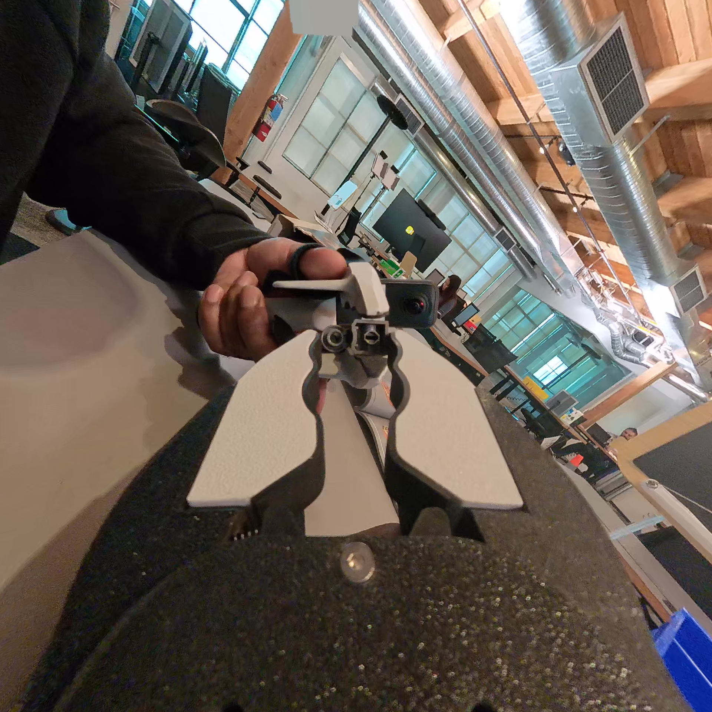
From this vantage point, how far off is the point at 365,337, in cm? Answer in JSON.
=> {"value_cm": 14.1}
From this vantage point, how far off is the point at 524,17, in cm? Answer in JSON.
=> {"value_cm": 201.7}
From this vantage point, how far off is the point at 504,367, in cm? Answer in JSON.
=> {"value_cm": 441.5}
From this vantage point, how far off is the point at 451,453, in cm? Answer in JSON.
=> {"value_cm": 7.3}
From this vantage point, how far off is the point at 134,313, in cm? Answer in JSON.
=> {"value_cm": 23.3}
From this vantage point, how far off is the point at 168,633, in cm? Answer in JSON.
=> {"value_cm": 4.2}
